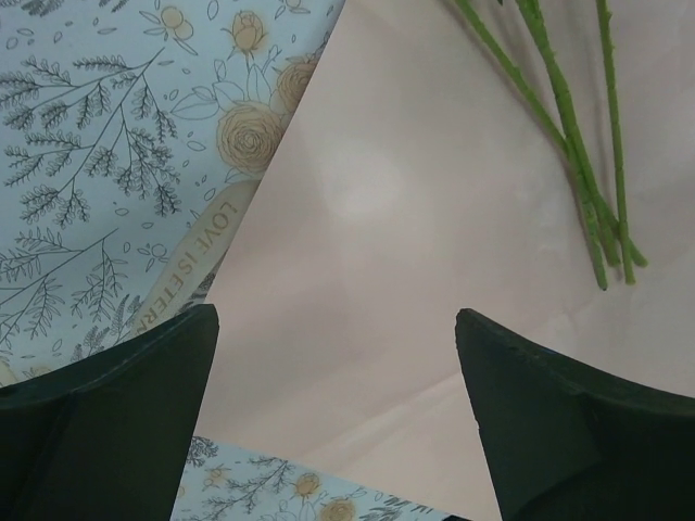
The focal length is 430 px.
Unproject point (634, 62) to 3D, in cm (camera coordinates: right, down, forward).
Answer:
(19.2, -13.1, 27.3)

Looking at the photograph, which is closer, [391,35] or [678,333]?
[391,35]

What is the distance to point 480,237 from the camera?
0.28m

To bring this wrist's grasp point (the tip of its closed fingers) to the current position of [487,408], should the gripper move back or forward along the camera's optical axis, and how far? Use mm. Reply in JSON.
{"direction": "back", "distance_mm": 31}

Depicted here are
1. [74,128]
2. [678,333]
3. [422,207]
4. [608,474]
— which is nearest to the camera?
[608,474]

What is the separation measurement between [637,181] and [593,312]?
0.10m

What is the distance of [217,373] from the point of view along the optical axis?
0.28 m

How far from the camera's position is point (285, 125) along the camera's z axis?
0.24 meters

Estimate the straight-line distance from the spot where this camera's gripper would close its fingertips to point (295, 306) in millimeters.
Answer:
128

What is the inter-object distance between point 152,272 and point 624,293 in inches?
13.26

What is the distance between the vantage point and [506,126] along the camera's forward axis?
26.6 cm

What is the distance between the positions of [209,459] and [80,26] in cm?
27.2

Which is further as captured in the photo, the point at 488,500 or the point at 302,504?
the point at 488,500

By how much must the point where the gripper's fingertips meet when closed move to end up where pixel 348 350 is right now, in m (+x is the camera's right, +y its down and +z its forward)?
(0.008, 0.040, 0.141)

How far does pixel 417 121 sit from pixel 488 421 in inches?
7.47

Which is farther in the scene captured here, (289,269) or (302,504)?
(302,504)

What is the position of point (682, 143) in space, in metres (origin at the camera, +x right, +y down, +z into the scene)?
(0.242, -0.085, 0.296)

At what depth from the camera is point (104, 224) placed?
24.1cm

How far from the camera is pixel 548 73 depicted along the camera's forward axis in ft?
0.83

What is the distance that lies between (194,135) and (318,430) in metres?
0.21

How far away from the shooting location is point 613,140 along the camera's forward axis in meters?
0.28

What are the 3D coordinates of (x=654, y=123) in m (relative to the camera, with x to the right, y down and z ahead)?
(0.216, -0.097, 0.288)

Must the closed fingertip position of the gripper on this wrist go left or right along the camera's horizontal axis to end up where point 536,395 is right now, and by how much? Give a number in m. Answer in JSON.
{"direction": "right", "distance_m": 0.043}

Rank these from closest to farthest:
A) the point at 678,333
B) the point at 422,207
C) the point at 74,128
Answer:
the point at 74,128 → the point at 422,207 → the point at 678,333

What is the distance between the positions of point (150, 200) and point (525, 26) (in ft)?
0.80

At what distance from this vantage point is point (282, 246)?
0.857 ft

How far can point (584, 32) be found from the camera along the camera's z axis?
0.26m
